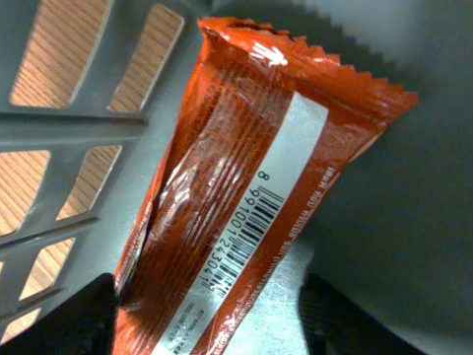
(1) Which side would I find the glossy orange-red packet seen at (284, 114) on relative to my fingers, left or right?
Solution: right
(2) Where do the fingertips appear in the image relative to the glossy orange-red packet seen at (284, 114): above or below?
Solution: below
